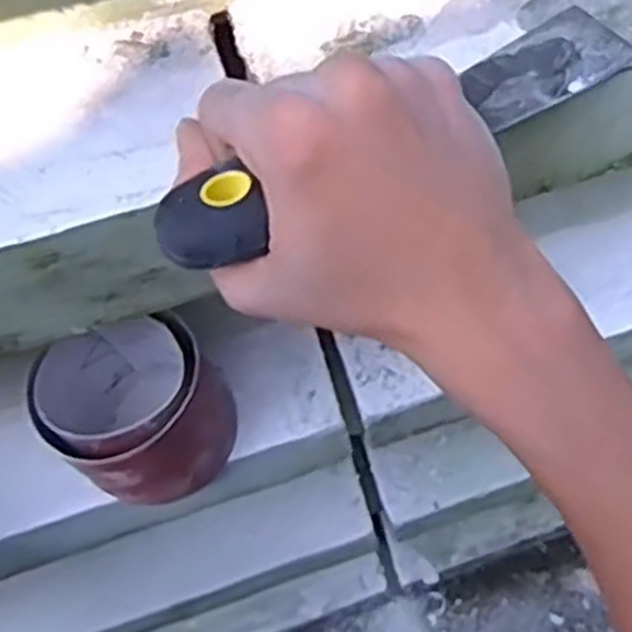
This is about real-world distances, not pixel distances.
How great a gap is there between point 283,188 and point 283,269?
0.03 meters

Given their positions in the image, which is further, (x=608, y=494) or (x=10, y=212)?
(x=10, y=212)

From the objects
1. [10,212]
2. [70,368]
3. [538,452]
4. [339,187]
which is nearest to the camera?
[339,187]

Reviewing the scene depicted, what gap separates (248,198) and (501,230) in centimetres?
7.7

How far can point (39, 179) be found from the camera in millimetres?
328

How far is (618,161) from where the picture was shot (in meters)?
0.38

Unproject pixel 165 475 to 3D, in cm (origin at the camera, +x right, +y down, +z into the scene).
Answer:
(-8.3, 8.9, 51.3)

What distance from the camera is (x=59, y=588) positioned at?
84.4 cm

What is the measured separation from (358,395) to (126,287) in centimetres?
24.4

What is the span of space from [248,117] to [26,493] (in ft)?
1.31

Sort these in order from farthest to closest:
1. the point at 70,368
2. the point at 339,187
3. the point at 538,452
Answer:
the point at 70,368 → the point at 538,452 → the point at 339,187

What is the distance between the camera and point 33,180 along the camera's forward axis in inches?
12.89

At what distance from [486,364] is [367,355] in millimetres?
325

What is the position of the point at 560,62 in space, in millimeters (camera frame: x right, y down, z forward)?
(93, -97, 313)

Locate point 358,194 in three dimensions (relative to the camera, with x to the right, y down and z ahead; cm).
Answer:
(1.2, -3.4, 23.7)

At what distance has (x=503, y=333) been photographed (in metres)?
0.26

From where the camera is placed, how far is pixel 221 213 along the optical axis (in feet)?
0.82

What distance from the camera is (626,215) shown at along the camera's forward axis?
598 mm

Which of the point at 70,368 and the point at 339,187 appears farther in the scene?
the point at 70,368

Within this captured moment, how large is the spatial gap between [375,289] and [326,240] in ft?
0.07

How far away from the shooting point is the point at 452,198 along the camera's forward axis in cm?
24.7

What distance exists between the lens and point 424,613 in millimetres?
1485

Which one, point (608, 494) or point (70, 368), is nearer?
point (608, 494)
